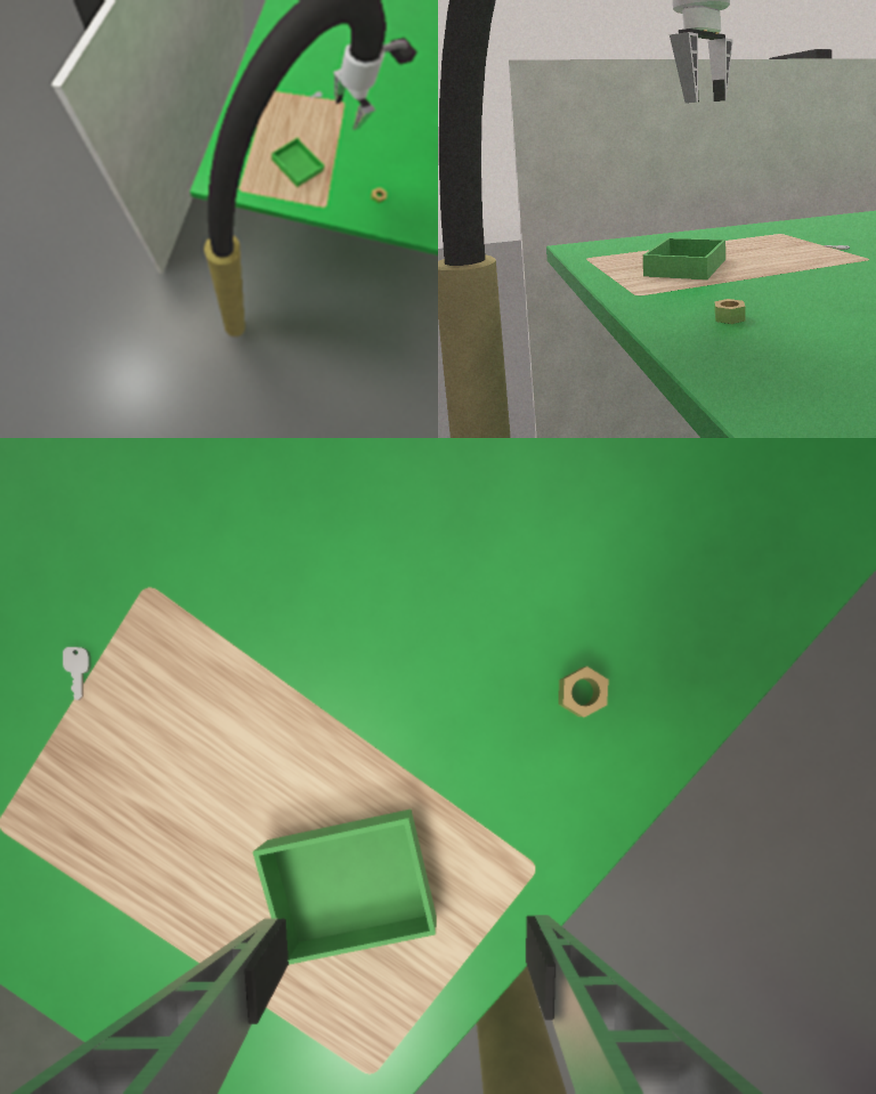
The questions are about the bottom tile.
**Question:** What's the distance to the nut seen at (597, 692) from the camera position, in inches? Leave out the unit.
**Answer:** 14.4

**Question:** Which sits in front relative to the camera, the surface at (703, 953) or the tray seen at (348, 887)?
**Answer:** tray seen at (348, 887)

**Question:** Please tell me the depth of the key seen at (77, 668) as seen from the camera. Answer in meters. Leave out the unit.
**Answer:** 0.377

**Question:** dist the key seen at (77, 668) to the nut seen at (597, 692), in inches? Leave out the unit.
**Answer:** 15.7

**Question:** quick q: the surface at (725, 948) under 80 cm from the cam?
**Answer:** no

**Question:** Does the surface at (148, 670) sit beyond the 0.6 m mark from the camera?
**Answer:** no

